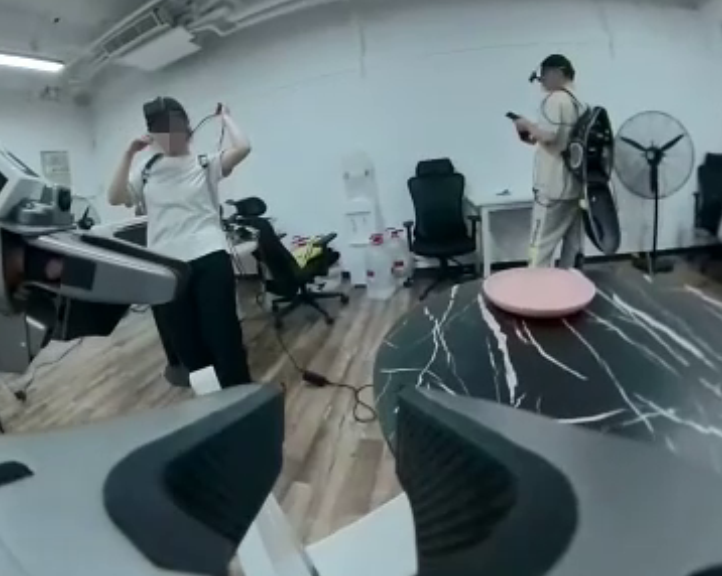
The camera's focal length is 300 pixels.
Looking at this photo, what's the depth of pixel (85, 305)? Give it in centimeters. around 16.2 cm
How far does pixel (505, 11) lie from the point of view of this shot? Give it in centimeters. around 193.4 cm
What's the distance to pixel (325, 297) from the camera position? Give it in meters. around 2.563 m
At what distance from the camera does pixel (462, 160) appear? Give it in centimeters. around 248.9 cm
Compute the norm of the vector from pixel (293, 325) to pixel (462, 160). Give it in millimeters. around 2010 mm
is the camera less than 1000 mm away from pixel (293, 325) no
